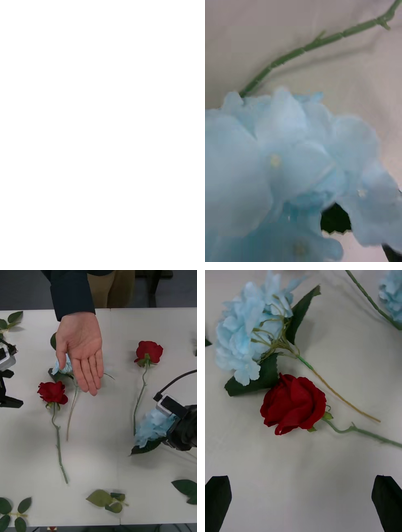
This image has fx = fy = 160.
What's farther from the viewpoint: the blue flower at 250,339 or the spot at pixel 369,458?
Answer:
That's the spot at pixel 369,458.
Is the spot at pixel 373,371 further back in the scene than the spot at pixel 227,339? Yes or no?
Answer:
Yes.
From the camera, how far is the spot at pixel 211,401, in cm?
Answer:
Depth: 23.2 cm.
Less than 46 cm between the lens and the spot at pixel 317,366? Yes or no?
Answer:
Yes.
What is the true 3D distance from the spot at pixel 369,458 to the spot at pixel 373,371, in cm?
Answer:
That's roughly 15.2 cm.
